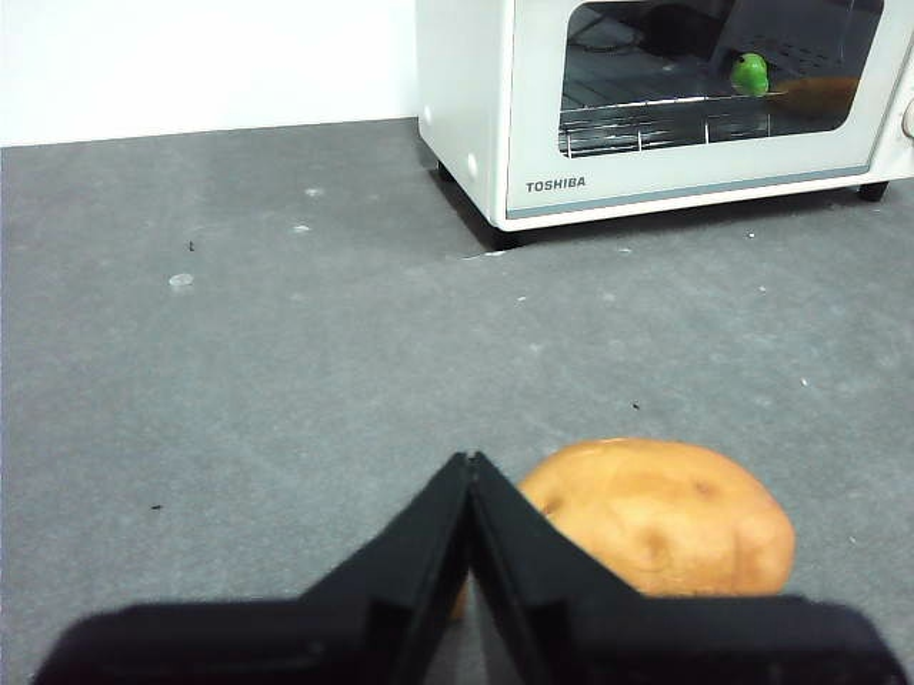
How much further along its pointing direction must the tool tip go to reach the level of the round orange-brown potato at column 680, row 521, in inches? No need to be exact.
around 2 in
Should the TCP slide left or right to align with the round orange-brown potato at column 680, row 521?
right
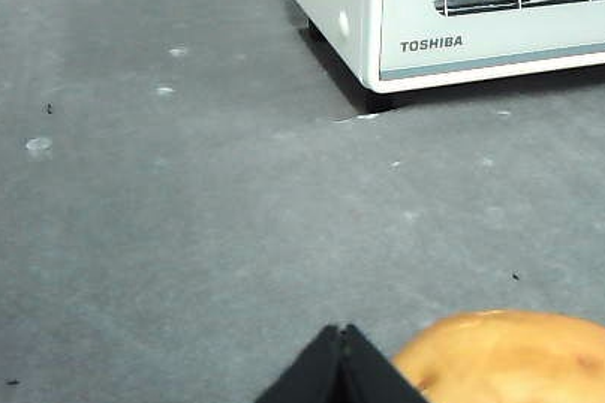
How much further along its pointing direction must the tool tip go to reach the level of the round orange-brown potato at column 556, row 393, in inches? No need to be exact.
around 2 in
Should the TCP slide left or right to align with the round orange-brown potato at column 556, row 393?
right
